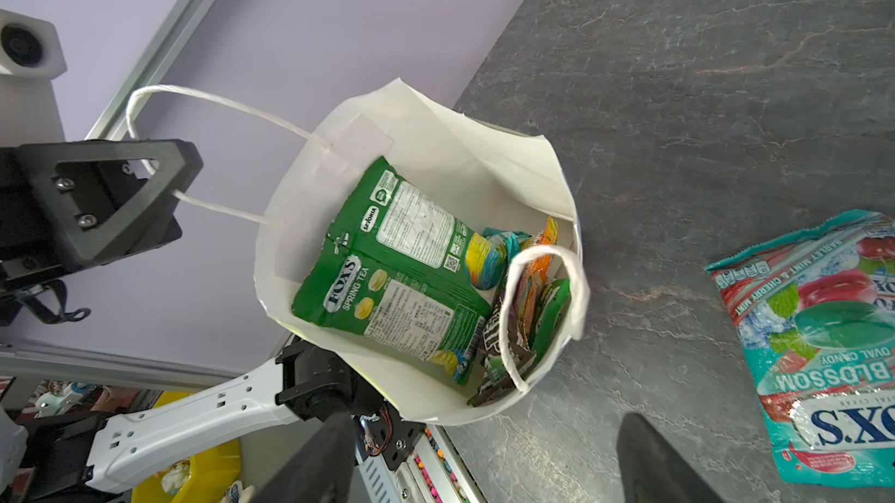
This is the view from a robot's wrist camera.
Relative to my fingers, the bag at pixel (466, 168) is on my left.
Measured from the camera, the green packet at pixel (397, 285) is 11.7 inches away.
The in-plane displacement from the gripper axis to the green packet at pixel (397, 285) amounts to 2.8 inches to the left and 3.3 inches down.
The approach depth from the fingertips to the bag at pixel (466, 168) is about 10.2 inches.
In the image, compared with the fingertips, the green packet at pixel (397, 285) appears higher.
